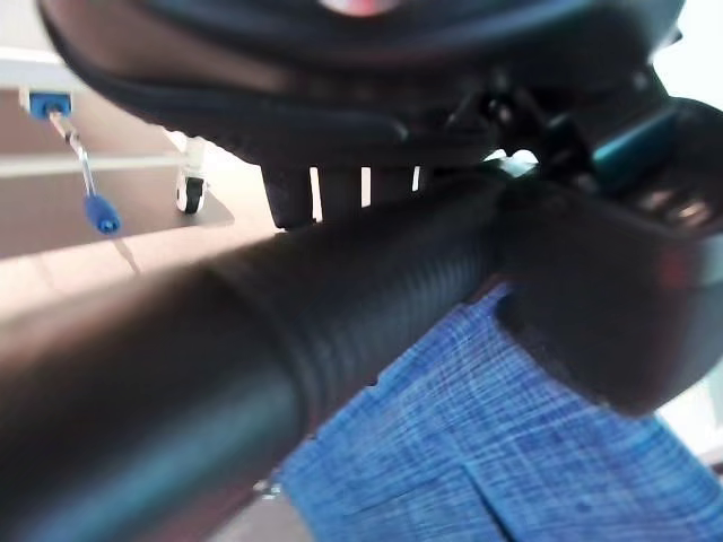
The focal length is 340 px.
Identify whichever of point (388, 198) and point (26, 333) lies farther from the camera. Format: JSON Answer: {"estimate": "point (388, 198)"}
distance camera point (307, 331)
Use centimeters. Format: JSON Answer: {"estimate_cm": 3.7}
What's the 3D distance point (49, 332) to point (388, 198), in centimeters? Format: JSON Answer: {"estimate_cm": 6.8}
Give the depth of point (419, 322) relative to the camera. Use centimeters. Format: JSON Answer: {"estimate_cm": 4.8}
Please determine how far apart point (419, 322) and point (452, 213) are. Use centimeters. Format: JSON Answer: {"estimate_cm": 1.8}
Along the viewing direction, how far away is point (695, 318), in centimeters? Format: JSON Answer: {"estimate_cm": 4.3}
